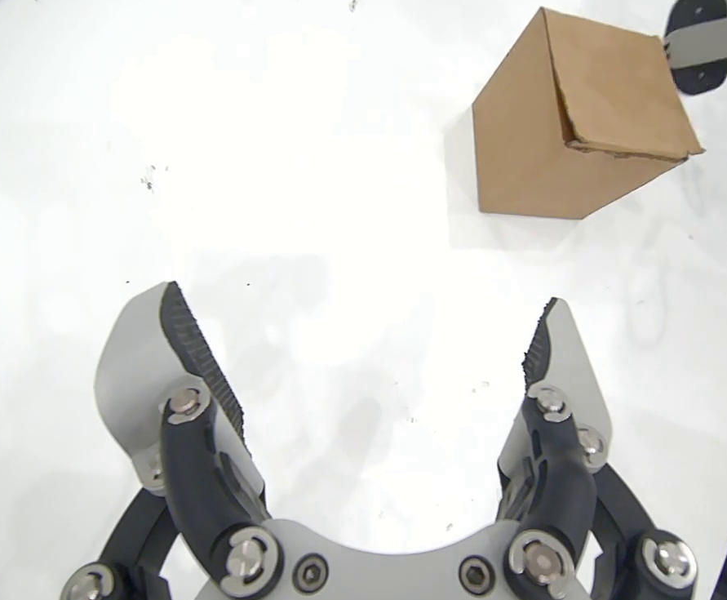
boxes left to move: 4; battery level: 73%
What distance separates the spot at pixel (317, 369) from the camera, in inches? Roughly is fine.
8 inches
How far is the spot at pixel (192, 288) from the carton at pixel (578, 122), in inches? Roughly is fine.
8 inches
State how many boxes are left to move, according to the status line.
4 boxes
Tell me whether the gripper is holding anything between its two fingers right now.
No, the space between the two fingers is empty.
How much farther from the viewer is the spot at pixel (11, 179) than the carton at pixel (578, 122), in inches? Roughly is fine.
1 inch
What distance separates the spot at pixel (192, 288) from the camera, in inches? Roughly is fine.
8 inches
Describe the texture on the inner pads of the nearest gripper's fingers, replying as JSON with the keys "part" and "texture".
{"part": "inner finger pads", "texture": "ridged"}
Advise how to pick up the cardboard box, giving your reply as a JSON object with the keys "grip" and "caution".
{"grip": "hold it by two opposite sides", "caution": "use light force so the cardboard isn't crushed, and avoid pulling on the top flap"}
